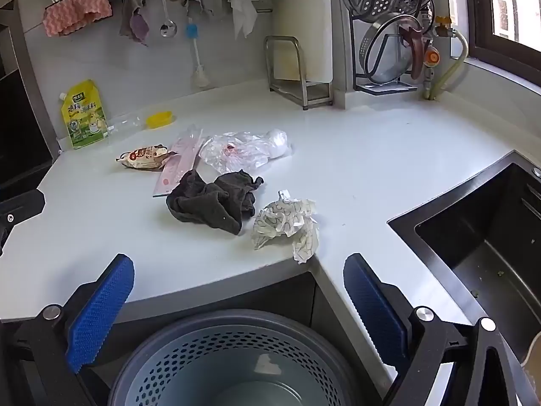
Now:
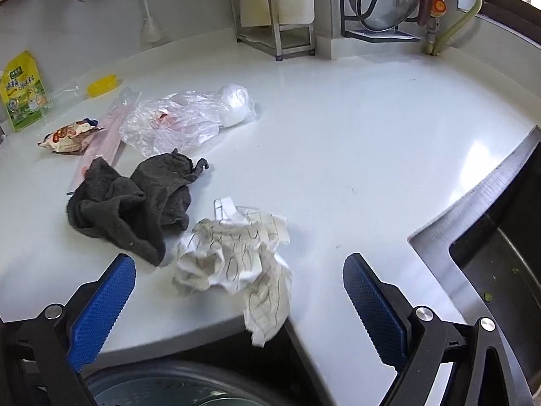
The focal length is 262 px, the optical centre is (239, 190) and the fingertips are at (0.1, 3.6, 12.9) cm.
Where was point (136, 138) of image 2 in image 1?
[215, 160]
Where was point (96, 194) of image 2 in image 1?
[190, 193]
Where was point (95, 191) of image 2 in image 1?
[190, 191]
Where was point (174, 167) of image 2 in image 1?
[242, 180]
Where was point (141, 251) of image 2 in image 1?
[229, 225]
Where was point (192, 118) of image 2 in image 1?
[251, 151]
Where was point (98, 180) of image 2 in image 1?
[193, 184]
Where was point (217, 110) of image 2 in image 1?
[267, 146]
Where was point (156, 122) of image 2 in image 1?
[228, 151]
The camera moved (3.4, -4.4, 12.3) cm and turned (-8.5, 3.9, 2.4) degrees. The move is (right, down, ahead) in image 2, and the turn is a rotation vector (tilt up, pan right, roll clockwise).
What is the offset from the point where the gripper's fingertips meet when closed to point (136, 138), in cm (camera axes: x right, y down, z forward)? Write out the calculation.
Match in image 1: (215, 160)
Lens distortion: too large to triangulate
Depth ≈ 22.6 cm
Right of the camera ≈ -9.5 cm
Down from the camera ≈ -4.9 cm
Offset = (right, down, depth) - fingertips = (-9.5, -4.9, 22.6) - (0.1, 3.6, 12.9) = (-9.6, -8.5, 9.7) cm
Is that point where the fingertips would close? no
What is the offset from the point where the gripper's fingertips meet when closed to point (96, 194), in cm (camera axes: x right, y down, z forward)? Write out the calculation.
Match in image 1: (190, 193)
Lens distortion: too large to triangulate
Depth ≈ 18.5 cm
Right of the camera ≈ -11.3 cm
Down from the camera ≈ 0.3 cm
Offset = (right, down, depth) - fingertips = (-11.3, 0.3, 18.5) - (0.1, 3.6, 12.9) = (-11.4, -3.3, 5.6) cm
Is that point where the fingertips would close? no
